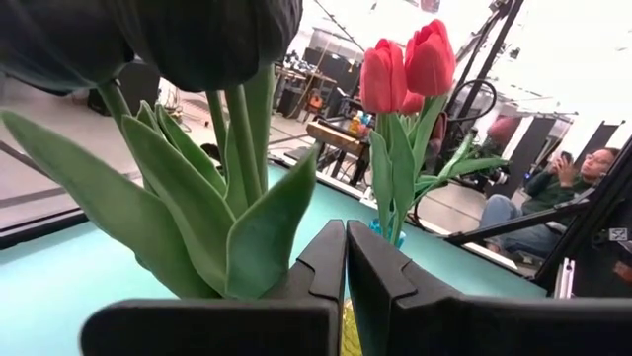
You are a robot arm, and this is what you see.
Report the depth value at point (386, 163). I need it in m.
Estimated at 0.234 m.
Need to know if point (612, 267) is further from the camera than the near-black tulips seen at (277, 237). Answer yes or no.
Yes.
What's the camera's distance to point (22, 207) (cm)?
It's 162.3 cm away.
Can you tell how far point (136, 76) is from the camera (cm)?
330.8 cm or so.
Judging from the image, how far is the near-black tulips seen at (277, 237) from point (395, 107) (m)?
My estimate is 0.161 m.
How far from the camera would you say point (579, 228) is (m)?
It's 0.682 m away.
